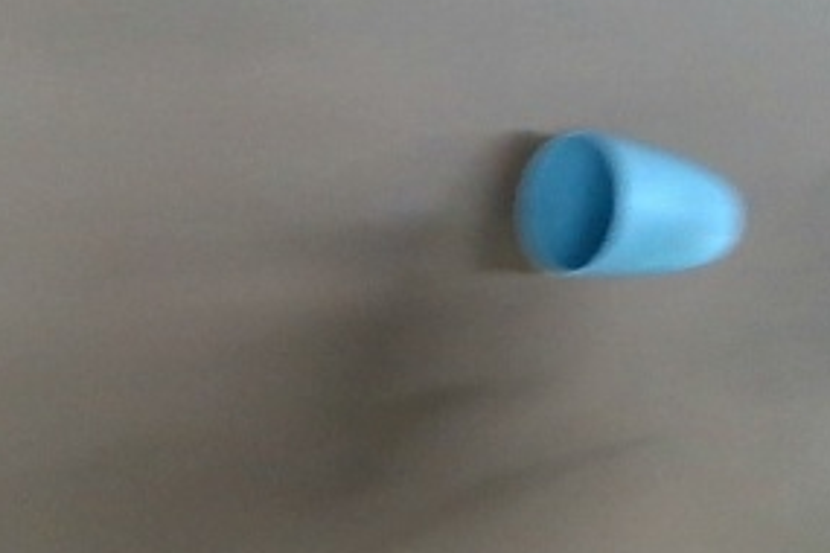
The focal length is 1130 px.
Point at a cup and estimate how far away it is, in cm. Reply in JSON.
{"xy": [621, 208], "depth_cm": 58.1}
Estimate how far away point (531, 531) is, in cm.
70.8
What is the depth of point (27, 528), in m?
0.566
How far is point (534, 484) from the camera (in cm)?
69.9
